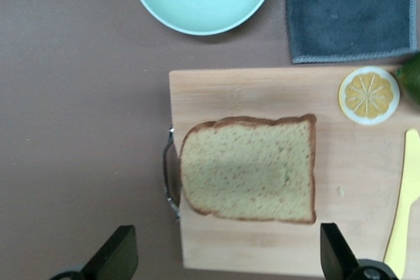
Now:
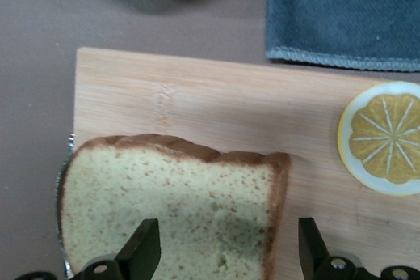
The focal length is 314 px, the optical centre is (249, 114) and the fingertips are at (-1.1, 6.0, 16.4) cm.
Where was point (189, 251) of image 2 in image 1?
[267, 177]
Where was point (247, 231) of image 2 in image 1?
[299, 158]
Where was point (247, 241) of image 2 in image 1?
[300, 163]
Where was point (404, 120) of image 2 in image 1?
[371, 86]
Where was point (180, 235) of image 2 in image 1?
[261, 169]
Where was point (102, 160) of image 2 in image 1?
[206, 137]
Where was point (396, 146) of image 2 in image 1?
[369, 100]
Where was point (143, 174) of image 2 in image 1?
[233, 140]
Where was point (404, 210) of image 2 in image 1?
[377, 132]
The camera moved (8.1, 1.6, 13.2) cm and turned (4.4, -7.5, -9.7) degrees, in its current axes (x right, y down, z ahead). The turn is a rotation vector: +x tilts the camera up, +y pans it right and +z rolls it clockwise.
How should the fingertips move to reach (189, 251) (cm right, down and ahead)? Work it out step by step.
In image 1: (267, 177)
Lens distortion: small
Corrected for the turn = (267, 177) rotated by (-4.4, 7.5, 9.7) degrees = (296, 209)
Disparity in x = 296 - 189 = 107 px
Pixels from centre = 296 - 249 = 47 px
Depth = (focal length * move right - pixels from centre * move ahead) / disparity = (314 * 8.1 - 47 * 13.2) / 107 = (2543.4 - 620.4) / 107 = 1923 / 107 = 18.0 cm
Right of the camera = (x - centre x) * depth / focal length = (189 - 249) * 18.0 / 314 = -3.4 cm
Down from the camera = (y - centre y) * depth / focal length = (251 - 114) * 18.0 / 314 = 7.9 cm
Offset = (right, down, depth) - fingertips = (-3.4, 7.9, 18.0) - (-1.1, 6.0, 16.4) = (-2.3, 1.9, 1.6) cm
Between the fingers? no
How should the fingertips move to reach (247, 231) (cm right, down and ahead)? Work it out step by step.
In image 1: (299, 158)
Lens distortion: small
Corrected for the turn = (299, 158) rotated by (-4.4, 7.5, 9.7) degrees = (333, 196)
Disparity in x = 333 - 247 = 86 px
Pixels from centre = 333 - 249 = 84 px
Depth = (focal length * move right - pixels from centre * move ahead) / disparity = (314 * 8.1 - 84 * 13.2) / 86 = (2543.4 - 1108.8) / 86 = 1434.6 / 86 = 16.7 cm
Right of the camera = (x - centre x) * depth / focal length = (247 - 249) * 16.7 / 314 = -0.1 cm
Down from the camera = (y - centre y) * depth / focal length = (231 - 114) * 16.7 / 314 = 6.2 cm
Offset = (right, down, depth) - fingertips = (-0.1, 6.2, 16.7) - (-1.1, 6.0, 16.4) = (1.0, 0.2, 0.3) cm
Between the fingers? yes
